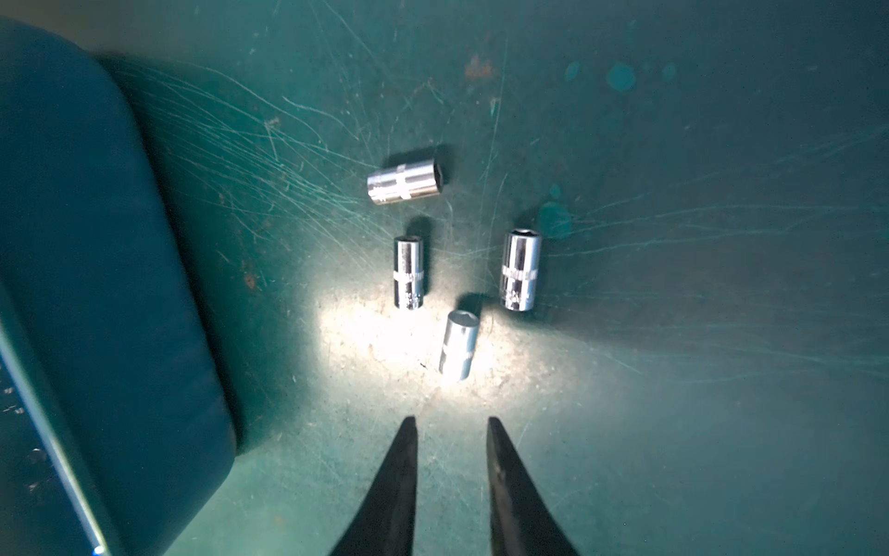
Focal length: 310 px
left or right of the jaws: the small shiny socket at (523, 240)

Looks like right.

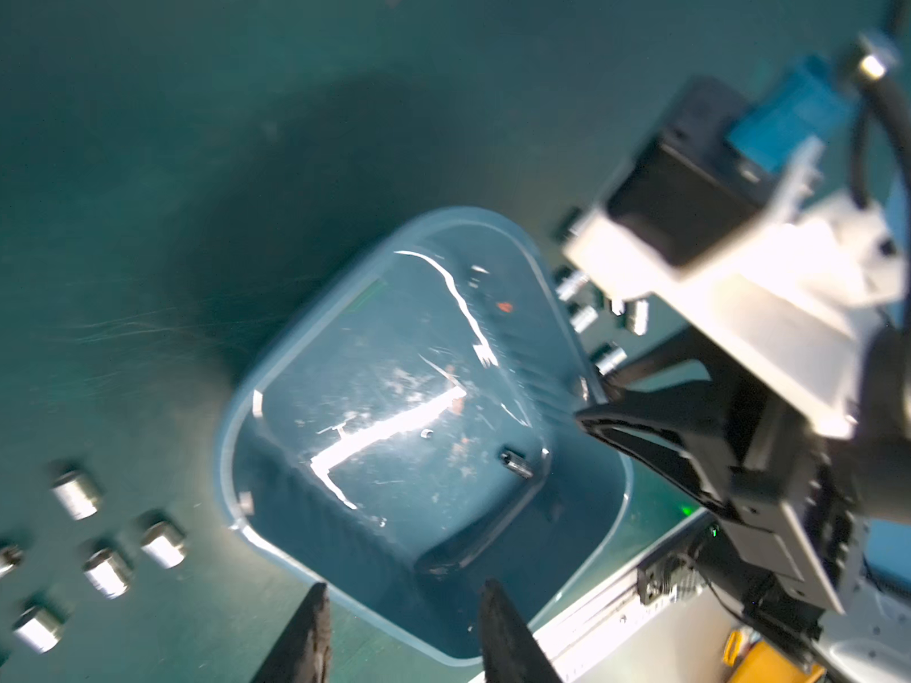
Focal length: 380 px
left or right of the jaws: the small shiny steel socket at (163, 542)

Looks like left.

